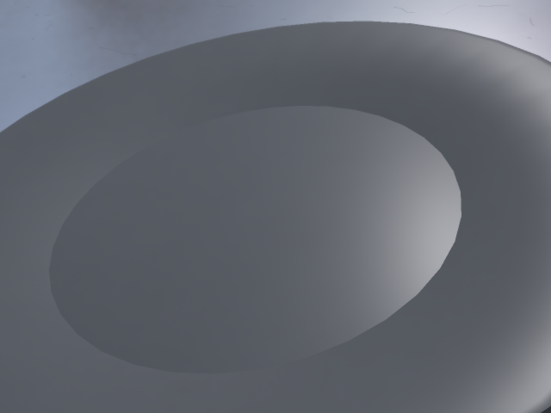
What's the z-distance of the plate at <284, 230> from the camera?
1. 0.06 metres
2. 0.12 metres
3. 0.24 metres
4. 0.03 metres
3. 0.24 metres
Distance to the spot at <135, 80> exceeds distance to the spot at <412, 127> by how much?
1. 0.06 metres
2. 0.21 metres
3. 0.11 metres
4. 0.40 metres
1. 0.06 metres
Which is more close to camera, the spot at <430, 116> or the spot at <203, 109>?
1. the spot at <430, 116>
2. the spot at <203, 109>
1. the spot at <430, 116>
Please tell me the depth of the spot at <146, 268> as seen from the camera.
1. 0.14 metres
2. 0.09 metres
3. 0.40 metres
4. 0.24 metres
4. 0.24 metres
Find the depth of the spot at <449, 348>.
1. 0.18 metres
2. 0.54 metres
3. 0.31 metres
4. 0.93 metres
1. 0.18 metres
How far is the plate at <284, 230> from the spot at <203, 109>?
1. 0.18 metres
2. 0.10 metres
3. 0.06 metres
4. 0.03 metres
2. 0.10 metres
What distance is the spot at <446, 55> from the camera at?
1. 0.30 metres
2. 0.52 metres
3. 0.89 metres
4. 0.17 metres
1. 0.30 metres
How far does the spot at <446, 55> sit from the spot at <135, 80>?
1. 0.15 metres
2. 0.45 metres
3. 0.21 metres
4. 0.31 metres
1. 0.15 metres
